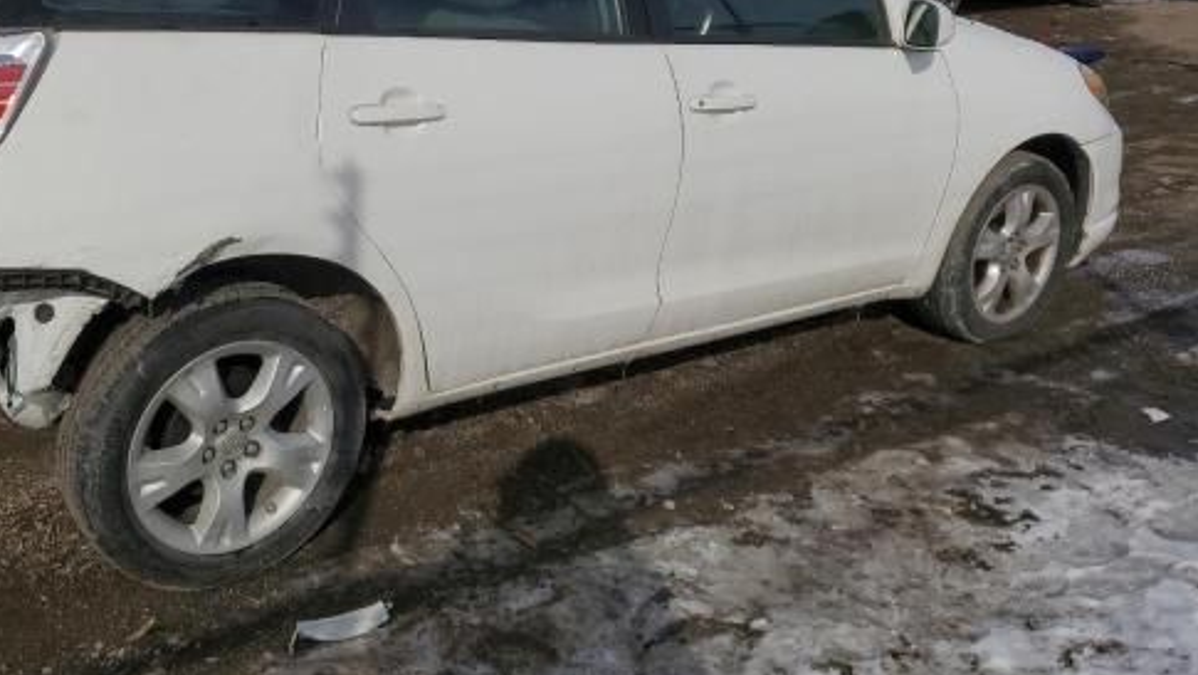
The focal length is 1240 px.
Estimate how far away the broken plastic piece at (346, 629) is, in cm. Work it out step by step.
Endpoints: (289, 641), (391, 614)
Physical span ≈ 23.7 cm
Span in pixels = sqrt((391 - 289)^2 + (641 - 614)^2) = 106 px
Distance from the camera = focal length * physical span / span in pixels = 1240 * 23.7 / 106 = 277.2 cm
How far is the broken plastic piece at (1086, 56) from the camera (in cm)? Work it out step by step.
Endpoints: (1059, 50), (1105, 56)
Physical span ≈ 18.5 cm
Span in pixels = sqrt((1105 - 1059)^2 + (56 - 50)^2) = 46 px
Distance from the camera = focal length * physical span / span in pixels = 1240 * 18.5 / 46 = 498.7 cm
